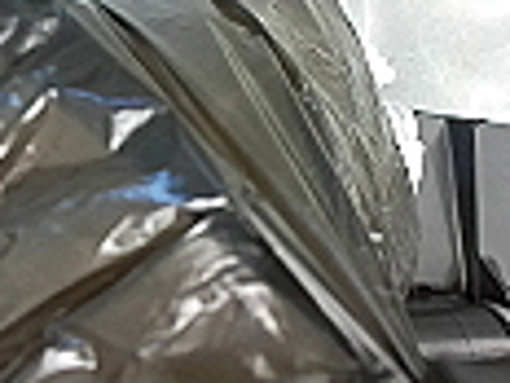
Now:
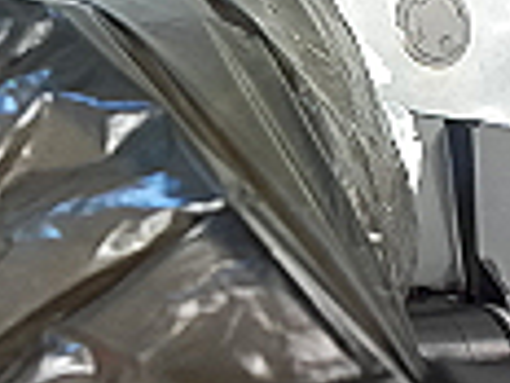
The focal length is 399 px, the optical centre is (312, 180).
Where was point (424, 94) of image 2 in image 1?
[427, 94]
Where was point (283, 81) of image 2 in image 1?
[287, 81]
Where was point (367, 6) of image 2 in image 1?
[368, 5]
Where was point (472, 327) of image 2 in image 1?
[473, 326]
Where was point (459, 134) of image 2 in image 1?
[461, 133]
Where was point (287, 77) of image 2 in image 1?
[291, 77]
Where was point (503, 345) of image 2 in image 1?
[504, 343]
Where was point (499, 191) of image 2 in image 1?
[500, 190]
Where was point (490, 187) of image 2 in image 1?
[491, 186]
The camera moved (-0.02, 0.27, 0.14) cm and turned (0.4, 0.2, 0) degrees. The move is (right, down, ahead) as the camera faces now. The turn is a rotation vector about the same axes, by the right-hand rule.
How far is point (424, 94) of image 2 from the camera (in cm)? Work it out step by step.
Match in image 1: (427, 94)
Lens distortion: small
With the camera's turn undone = (427, 94) rotated by (-0.4, -0.2, 0) degrees = (425, 97)
Disparity in y = 97 - 94 = 3 px, too small to triangulate
Depth: about 89.6 cm
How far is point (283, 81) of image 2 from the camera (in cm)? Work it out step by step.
Match in image 1: (287, 81)
Lens distortion: small
With the camera's turn undone = (287, 81) rotated by (-0.4, -0.2, 0) degrees = (286, 84)
Disparity in x = 286 - 283 = 3 px, too small to triangulate
Depth: about 15.9 cm
